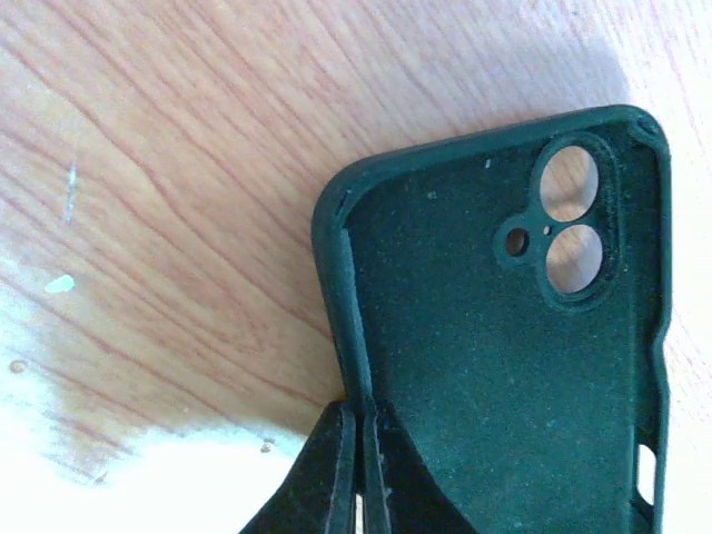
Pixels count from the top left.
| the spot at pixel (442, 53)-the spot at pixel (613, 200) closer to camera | spot at pixel (442, 53) |
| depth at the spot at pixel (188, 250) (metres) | 0.076 |
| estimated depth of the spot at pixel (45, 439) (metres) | 0.076 |
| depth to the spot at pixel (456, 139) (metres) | 0.087 |
